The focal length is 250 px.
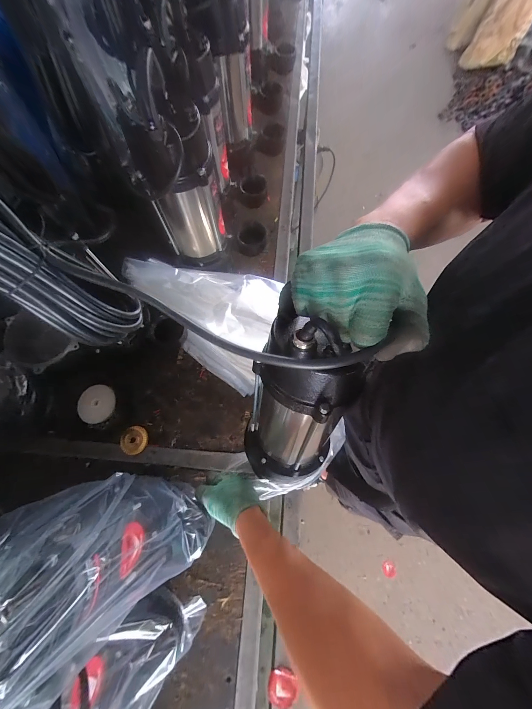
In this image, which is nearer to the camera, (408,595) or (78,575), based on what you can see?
(78,575)

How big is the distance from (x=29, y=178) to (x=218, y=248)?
0.308m

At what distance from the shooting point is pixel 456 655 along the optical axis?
1.039 metres

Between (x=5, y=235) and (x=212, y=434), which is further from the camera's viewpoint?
(x=212, y=434)

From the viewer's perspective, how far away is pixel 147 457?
0.538 meters

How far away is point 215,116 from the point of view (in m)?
0.481

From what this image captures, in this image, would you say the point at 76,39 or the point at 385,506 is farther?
the point at 76,39

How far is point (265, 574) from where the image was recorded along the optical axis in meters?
0.291

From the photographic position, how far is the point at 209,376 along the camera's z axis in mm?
582

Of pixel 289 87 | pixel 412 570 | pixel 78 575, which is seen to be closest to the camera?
pixel 78 575

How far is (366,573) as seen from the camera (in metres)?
1.173

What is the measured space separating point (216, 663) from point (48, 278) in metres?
0.668

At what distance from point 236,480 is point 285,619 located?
19.2cm

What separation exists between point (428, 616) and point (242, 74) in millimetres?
2066

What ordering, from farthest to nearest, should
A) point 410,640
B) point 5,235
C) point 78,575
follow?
point 410,640
point 78,575
point 5,235

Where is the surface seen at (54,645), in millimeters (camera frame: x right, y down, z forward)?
(-179, 247, 213)

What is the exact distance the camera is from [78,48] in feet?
1.723

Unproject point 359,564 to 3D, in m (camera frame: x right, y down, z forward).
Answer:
(0.442, 0.994, 1.186)

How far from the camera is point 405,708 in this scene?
7.01 inches

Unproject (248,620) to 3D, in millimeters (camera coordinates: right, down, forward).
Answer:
(-34, 496, 467)

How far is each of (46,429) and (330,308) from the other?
0.665m

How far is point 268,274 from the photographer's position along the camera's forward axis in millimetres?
683

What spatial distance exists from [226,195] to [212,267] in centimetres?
20.0
